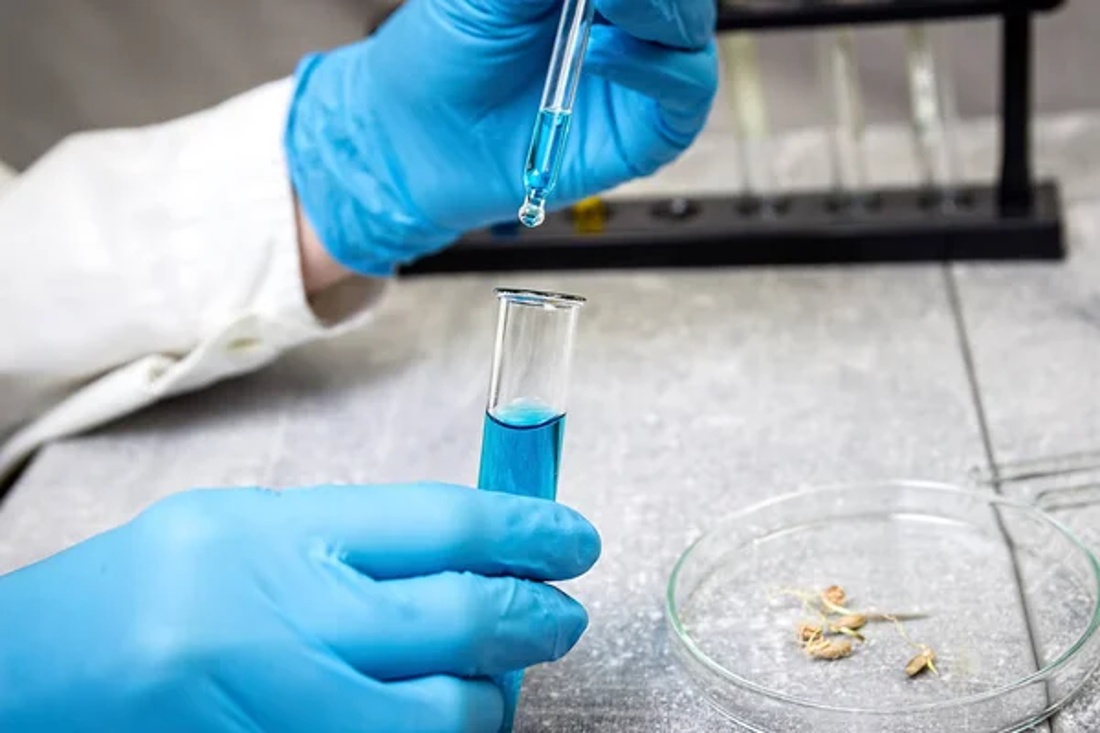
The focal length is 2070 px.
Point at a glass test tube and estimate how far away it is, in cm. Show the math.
Pixel: (748, 116)
Edge pixels: (736, 33), (765, 207)
Size in the image = sqrt((765 - 736)^2 + (207 - 33)^2) = 176 px
Actual size: about 9.5 cm
Depth = focal length * actual size / size in the image = 2070 * 9.5 / 176 = 111.7 cm
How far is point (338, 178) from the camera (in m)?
0.951
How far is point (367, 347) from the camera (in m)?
1.057
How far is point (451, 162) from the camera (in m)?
0.924
